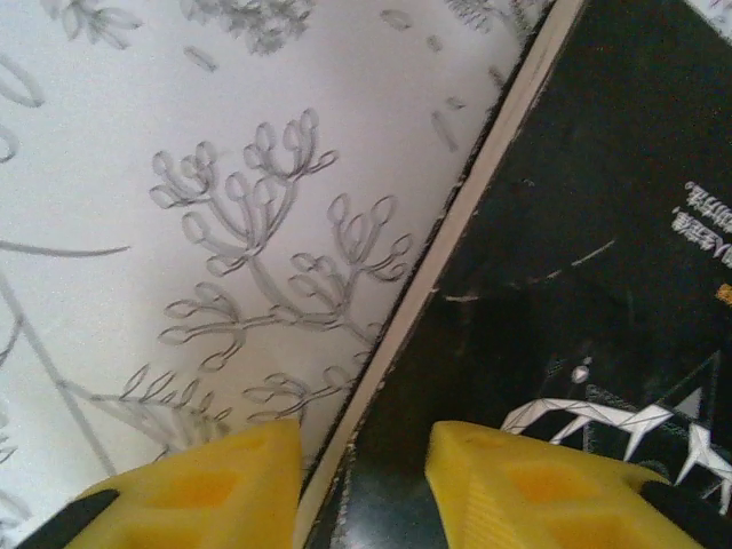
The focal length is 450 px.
depth of the book ... 10 cm.
fingertip-to-book lateral offset ... 4 cm to the right.
